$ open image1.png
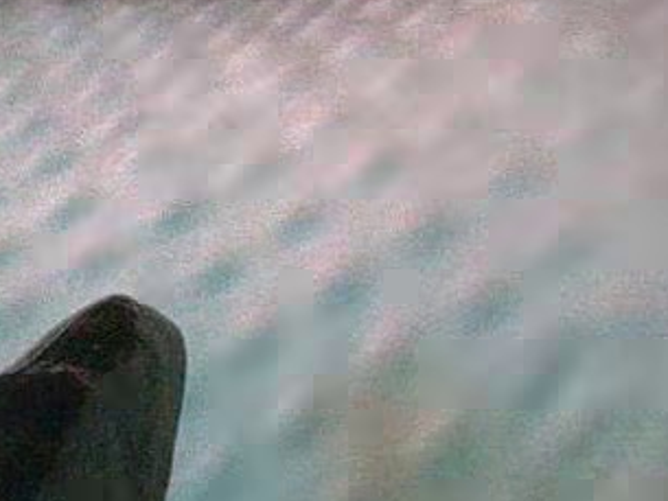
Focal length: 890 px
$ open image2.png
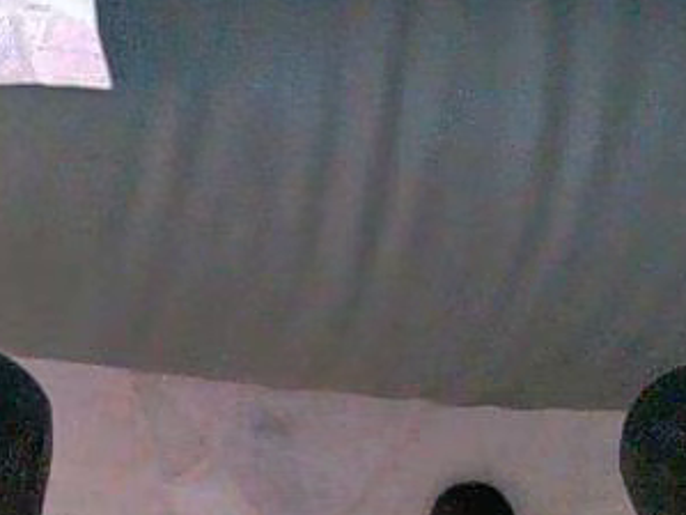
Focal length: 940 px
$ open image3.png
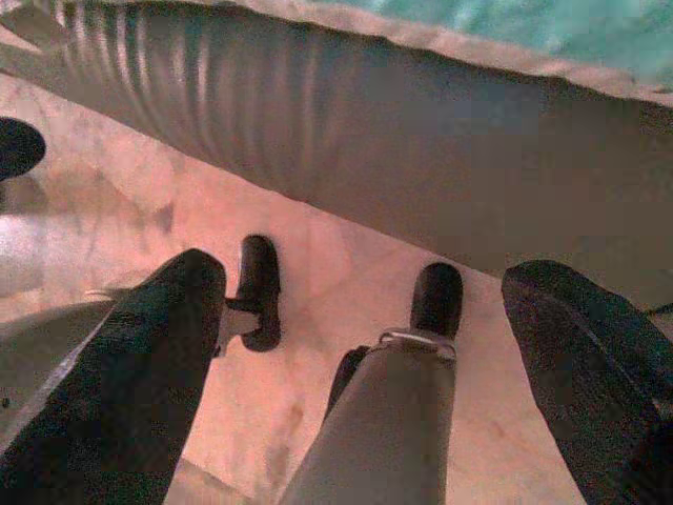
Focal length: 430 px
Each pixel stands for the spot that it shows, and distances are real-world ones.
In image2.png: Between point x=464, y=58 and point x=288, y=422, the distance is 47.3 centimeters.
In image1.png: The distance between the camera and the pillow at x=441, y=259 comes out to 15.5 centimeters.
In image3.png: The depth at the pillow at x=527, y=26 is 13.1 centimeters.
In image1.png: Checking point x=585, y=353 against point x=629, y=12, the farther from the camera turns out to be point x=629, y=12.
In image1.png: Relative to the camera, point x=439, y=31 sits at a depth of 19.5 centimeters.
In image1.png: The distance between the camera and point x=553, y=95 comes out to 17.7 centimeters.
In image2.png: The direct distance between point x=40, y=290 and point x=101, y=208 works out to 3.2 centimeters.
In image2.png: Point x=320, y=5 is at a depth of 23.1 centimeters.
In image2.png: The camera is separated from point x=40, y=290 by 24.3 centimeters.
